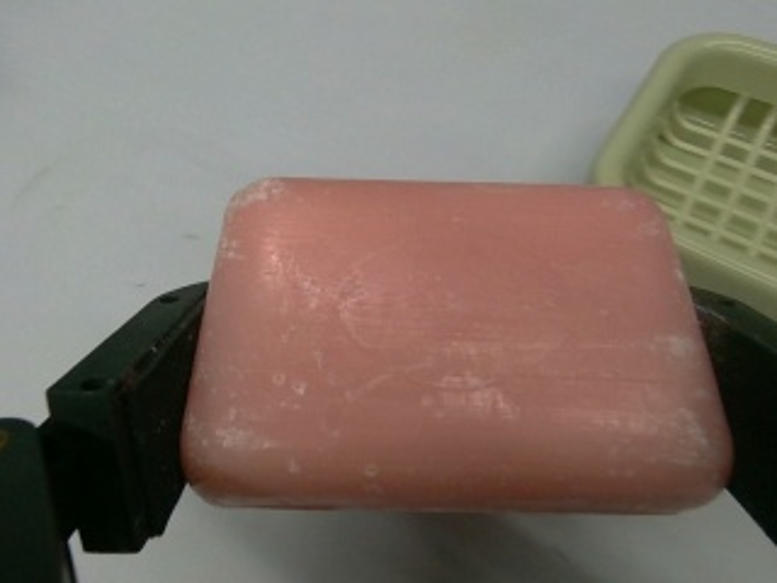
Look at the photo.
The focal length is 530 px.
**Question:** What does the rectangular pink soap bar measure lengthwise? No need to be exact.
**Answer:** Maybe 71 mm.

